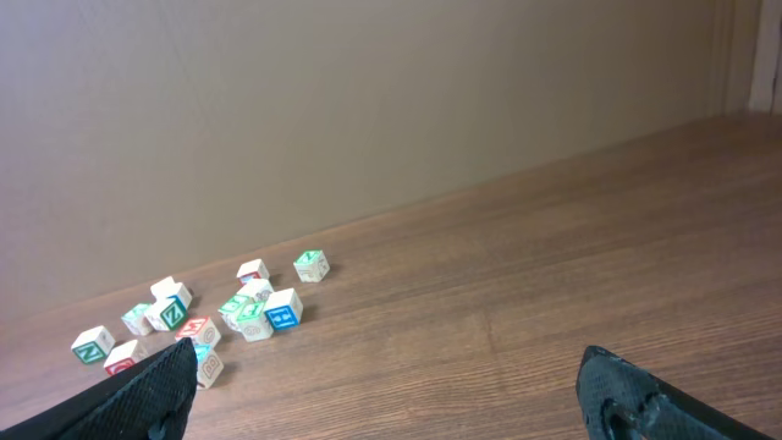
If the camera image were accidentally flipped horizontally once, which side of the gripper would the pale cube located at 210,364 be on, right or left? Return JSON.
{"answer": "right"}

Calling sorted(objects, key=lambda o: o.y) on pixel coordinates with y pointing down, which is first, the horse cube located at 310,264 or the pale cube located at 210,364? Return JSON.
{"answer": "the horse cube"}

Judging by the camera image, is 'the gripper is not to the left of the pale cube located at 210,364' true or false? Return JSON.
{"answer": "true"}

